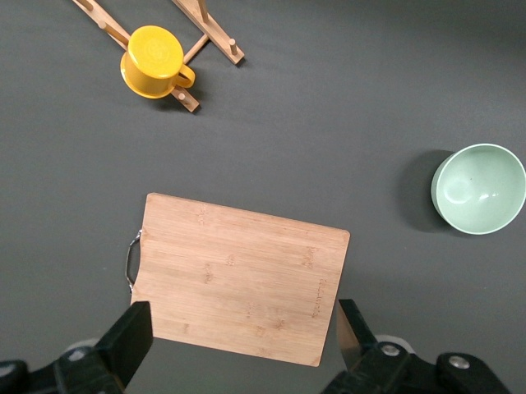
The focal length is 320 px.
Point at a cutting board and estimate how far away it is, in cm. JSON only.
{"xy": [238, 281], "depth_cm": 52.8}
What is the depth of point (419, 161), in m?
0.519
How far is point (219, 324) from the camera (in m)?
0.537
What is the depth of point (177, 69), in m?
0.411
